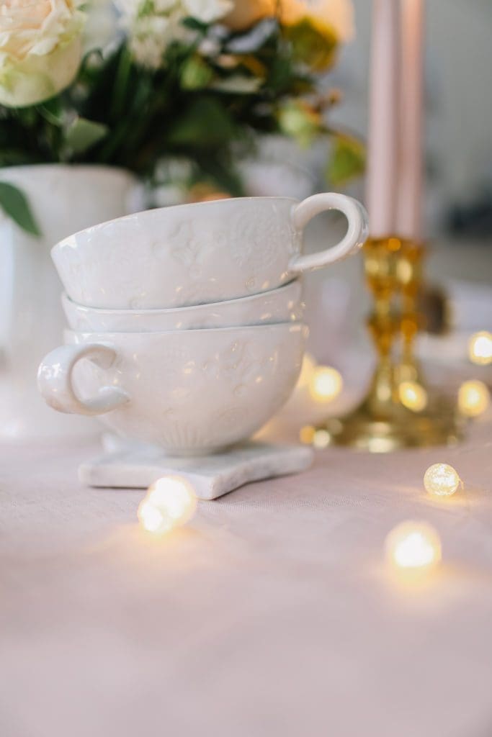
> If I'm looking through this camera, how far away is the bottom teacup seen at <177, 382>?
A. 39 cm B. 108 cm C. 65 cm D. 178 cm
A
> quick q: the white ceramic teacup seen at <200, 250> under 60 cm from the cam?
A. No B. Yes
B
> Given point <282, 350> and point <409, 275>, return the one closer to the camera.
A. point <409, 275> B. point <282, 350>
B
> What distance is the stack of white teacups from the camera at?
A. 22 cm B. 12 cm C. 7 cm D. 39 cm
D
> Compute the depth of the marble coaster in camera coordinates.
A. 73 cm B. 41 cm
B
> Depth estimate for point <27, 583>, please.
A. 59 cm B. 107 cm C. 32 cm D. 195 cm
C
